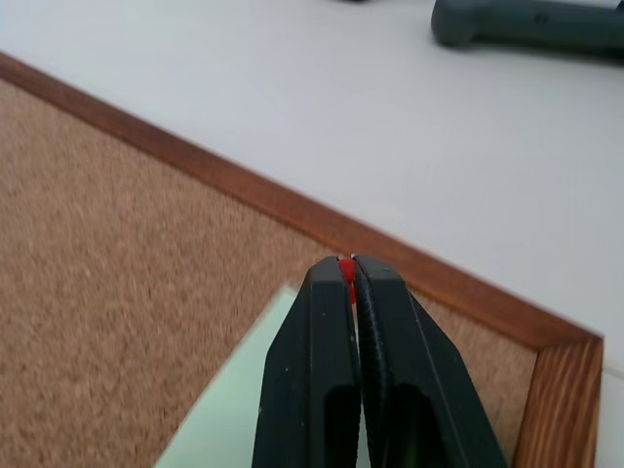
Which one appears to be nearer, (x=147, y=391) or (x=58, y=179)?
(x=147, y=391)

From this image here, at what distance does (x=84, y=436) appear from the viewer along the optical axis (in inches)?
3.90

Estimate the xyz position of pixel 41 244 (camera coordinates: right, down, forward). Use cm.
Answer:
(-9.8, 0.4, 14.0)

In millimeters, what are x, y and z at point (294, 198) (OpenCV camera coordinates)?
(-5, -15, 165)

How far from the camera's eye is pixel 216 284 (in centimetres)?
13.4

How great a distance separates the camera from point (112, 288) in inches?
5.12

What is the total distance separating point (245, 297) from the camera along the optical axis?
5.17 inches

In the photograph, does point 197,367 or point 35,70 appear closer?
point 197,367

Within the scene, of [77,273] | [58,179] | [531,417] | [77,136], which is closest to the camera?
[531,417]

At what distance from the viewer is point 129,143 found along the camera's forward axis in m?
0.186

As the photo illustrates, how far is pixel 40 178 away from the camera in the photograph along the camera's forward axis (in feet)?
0.539

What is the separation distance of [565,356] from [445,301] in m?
0.039

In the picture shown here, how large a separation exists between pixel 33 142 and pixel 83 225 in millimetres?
69

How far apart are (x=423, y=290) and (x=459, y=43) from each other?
26.8cm

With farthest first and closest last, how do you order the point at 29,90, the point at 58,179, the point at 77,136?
the point at 29,90
the point at 77,136
the point at 58,179

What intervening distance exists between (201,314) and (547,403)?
0.108 meters

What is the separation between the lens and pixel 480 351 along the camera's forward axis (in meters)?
0.123

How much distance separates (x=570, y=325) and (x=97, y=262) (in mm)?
166

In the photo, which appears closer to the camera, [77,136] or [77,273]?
[77,273]

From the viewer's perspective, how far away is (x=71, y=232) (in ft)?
0.477

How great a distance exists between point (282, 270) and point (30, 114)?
0.543 feet

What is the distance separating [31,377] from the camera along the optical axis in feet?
0.355

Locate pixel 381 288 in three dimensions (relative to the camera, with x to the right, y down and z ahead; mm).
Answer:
(15, 11, 77)
